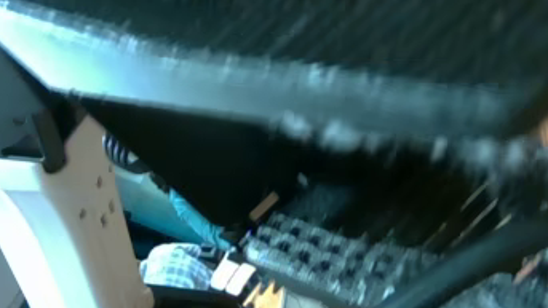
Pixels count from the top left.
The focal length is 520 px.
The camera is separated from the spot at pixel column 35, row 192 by 22.7 centimeters.
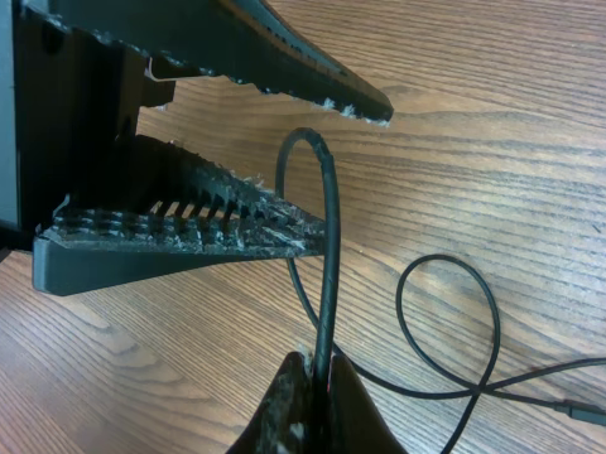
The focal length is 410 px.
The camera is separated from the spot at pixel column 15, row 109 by 8.1 centimeters.
